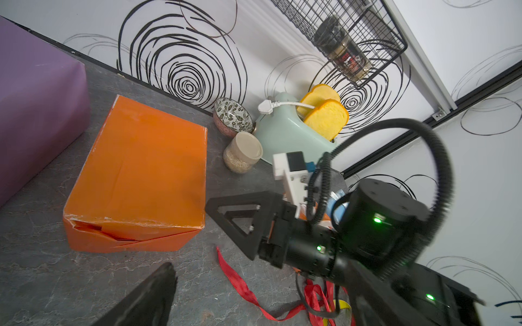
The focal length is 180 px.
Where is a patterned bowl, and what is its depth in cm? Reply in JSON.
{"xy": [232, 119], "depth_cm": 54.6}
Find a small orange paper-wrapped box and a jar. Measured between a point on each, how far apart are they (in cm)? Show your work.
Small orange paper-wrapped box: at (134, 206), depth ~ 20.8 cm
Jar: at (243, 151), depth ~ 41.8 cm
Difference in the image plane ~ 13.0 cm
Depth difference = 41.8 - 20.8 = 21.0 cm
Total distance = sqrt(difference in the image plane**2 + depth difference**2) = sqrt(13.0**2 + 21.0**2) = 24.7 cm
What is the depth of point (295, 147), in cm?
49.8
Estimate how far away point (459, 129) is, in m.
0.610
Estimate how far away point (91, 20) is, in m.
0.378
